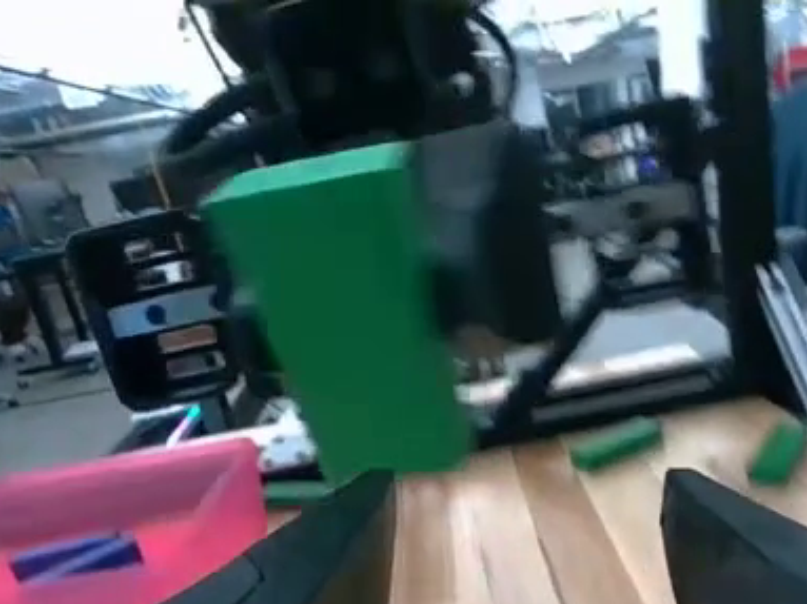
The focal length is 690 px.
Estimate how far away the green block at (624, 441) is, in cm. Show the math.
Physical size ≈ 7.5 cm
Edge pixels: (574, 462), (660, 426)
Size in pixels = √((660 - 574)² + (462 - 426)²) = 93 px
Distance from the camera = focal length · physical size / size in pixels = 690 · 7.5 / 93 = 55.6 cm
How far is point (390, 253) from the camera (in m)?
0.115
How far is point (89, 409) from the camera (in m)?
4.012
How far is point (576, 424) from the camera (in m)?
0.589
